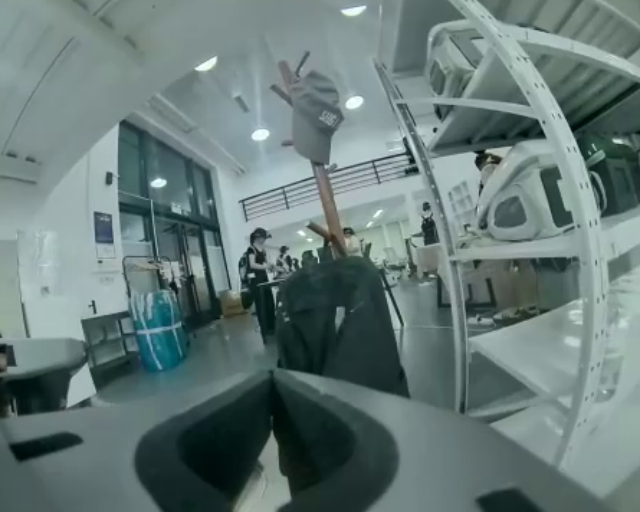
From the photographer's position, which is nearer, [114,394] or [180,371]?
[114,394]

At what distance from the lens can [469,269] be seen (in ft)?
6.077

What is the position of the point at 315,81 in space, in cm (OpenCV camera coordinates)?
(0.8, -44.9, 48.2)

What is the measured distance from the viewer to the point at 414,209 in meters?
5.721

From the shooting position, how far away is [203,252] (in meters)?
4.489

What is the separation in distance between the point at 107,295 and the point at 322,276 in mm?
3019

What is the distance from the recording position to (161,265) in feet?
10.430

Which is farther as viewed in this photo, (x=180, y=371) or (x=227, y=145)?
(x=227, y=145)

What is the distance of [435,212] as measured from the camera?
0.821 meters

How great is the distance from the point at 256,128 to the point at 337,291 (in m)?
5.755

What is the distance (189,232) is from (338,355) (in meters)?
4.868

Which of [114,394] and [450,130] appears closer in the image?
[450,130]

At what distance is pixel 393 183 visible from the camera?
5903 mm

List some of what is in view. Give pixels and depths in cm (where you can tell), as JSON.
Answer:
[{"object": "grey cap", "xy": [314, 95], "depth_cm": 45.1}, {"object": "backpack", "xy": [338, 318]}]

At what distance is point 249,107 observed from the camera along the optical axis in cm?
418.3

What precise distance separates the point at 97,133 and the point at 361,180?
5.836 meters

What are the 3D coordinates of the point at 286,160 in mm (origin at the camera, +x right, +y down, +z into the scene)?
(-902, -2843, 6103)

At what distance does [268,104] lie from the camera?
14.032 feet
